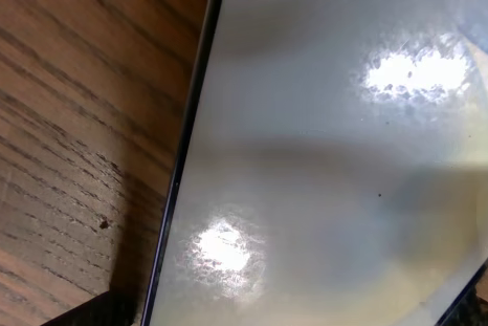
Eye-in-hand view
Q: How much lateral travel brings the tool tip in line with the phone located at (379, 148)?
A) right 2 centimeters
B) left 2 centimeters
A: A)
Q: Where does the phone lie vertically with respect to the gripper's line of approach, according to the wrist camera?
A) up 5 centimeters
B) down 5 centimeters
A: A)
